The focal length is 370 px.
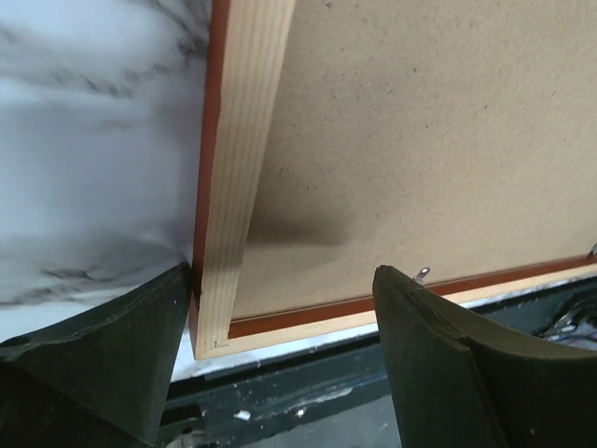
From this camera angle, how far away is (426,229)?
0.615 ft

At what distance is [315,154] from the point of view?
0.424 ft

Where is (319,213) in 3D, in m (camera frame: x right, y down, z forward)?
(0.008, -0.006, 0.150)

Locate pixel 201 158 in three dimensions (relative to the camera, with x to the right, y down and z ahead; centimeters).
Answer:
(-3.2, -2.2, 11.6)

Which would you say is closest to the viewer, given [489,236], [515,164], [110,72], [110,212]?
[110,72]

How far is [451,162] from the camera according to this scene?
6.34 inches

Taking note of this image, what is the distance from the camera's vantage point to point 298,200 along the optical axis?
14.0 centimetres

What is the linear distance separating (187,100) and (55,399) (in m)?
0.079

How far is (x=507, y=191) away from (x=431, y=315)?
5.34 inches

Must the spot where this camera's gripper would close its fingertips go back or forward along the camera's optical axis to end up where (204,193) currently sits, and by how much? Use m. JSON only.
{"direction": "back", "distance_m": 0.033}

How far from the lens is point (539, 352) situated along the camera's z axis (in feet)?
0.199

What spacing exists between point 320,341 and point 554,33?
7.87 inches

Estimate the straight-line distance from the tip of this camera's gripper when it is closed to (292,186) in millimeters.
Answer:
37

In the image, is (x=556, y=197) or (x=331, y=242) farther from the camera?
(x=556, y=197)

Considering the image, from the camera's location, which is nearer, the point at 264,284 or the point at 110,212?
the point at 110,212

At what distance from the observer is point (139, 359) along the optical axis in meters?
0.098

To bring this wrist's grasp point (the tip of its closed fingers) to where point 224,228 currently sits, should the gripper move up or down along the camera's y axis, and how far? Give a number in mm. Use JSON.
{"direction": "up", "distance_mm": 19}

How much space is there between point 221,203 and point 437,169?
98 millimetres

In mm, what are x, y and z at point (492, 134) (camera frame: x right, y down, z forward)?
(84, -41, 159)

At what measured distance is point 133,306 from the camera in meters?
0.098

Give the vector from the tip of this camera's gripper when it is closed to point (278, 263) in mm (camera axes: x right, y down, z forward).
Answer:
(-4, -3, 11)

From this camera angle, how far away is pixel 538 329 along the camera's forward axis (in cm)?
43.7

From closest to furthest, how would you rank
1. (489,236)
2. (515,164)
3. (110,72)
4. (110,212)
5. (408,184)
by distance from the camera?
(110,72)
(110,212)
(408,184)
(515,164)
(489,236)

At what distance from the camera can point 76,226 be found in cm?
11.8

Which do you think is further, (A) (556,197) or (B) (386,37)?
(A) (556,197)

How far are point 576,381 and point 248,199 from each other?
0.092 meters

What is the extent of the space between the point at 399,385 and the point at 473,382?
0.168 feet
